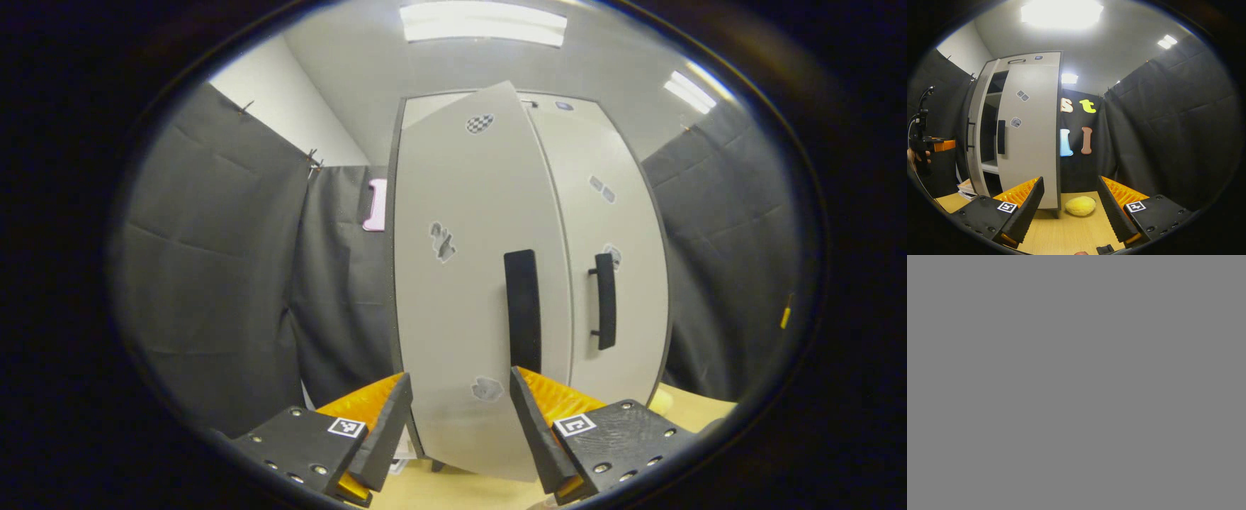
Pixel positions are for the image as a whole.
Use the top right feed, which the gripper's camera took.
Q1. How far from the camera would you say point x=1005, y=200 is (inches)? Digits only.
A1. 2.9

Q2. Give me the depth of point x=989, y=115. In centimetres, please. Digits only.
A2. 60.7

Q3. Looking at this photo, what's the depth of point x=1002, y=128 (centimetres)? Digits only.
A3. 38.2

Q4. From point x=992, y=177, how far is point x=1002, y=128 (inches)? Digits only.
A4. 21.7

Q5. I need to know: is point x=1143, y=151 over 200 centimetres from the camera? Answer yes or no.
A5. no

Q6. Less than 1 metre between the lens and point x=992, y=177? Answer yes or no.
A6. yes

